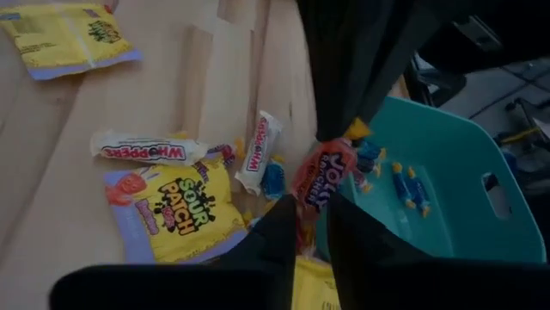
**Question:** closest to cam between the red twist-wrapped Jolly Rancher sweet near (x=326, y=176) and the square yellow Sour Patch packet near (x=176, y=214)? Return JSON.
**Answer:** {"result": "red twist-wrapped Jolly Rancher sweet"}

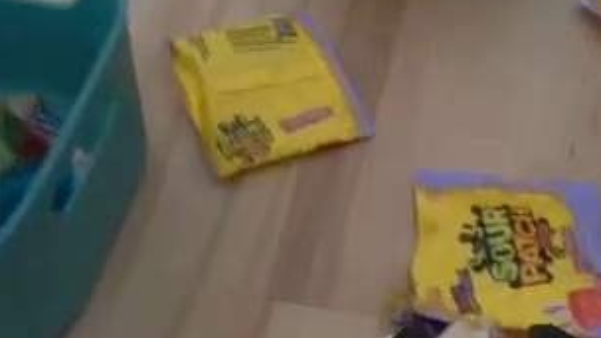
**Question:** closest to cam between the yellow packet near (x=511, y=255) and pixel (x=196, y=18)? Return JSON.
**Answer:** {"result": "yellow packet near (x=511, y=255)"}

